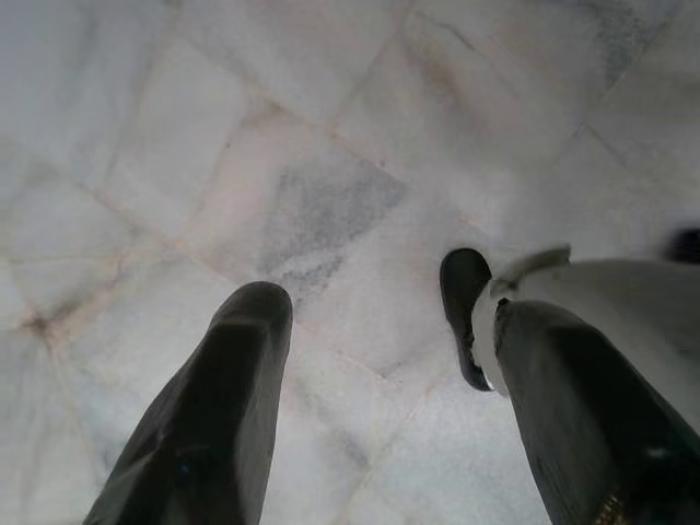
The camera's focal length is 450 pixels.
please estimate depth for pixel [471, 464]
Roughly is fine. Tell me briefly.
The depth of pixel [471, 464] is 64 centimetres.
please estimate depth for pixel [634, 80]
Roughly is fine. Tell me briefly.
The depth of pixel [634, 80] is 59 centimetres.
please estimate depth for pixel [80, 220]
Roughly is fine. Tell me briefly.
The depth of pixel [80, 220] is 67 centimetres.
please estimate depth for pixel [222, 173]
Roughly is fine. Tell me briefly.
The depth of pixel [222, 173] is 64 centimetres.
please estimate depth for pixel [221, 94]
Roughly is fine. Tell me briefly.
The depth of pixel [221, 94] is 64 centimetres.
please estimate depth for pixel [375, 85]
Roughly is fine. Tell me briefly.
The depth of pixel [375, 85] is 62 centimetres.
